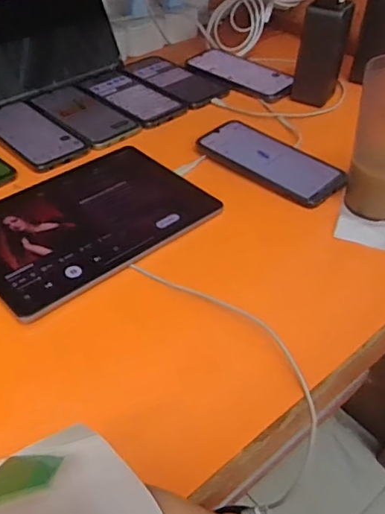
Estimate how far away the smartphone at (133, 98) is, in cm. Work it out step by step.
Edges: (79, 84), (185, 110)
Real size across the view ≈ 15.7 cm
Size in the image = √((185 - 79)² + (110 - 84)²) = 109 px
Focal length ≈ 530 px
Depth = focal length · real size / size in the image = 530 · 15.7 / 109 = 76.3 cm
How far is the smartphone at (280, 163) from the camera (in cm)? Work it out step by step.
Edges: (209, 131), (334, 193)
Real size across the view ≈ 16.4 cm
Size in the image = √((334 - 209)² + (193 - 131)²) = 140 px
Depth = focal length · real size / size in the image = 530 · 16.4 / 140 = 62.1 cm
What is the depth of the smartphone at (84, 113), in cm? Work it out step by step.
Edges: (31, 100), (139, 129)
Real size across the view ≈ 15.3 cm
Size in the image = √((139 - 31)² + (129 - 100)²) = 112 px
Depth = focal length · real size / size in the image = 530 · 15.3 / 112 = 72.4 cm
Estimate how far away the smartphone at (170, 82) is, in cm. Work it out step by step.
Edges: (131, 63), (218, 98)
Real size across the view ≈ 14.2 cm
Size in the image = √((218 - 131)² + (98 - 63)²) = 94 px
Depth = focal length · real size / size in the image = 530 · 14.2 / 94 = 80.1 cm
